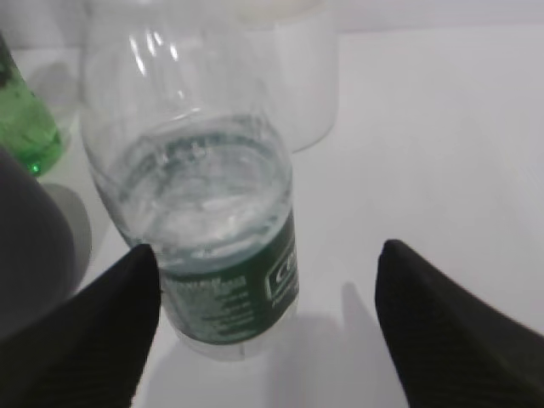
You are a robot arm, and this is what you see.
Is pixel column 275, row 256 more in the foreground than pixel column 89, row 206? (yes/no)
yes
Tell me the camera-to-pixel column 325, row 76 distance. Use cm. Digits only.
25.4
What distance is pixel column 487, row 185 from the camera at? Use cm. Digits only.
22.1
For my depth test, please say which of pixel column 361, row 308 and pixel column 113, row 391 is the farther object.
pixel column 361, row 308
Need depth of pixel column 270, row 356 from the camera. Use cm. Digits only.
17.1
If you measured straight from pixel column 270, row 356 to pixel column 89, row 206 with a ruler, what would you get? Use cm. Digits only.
13.5
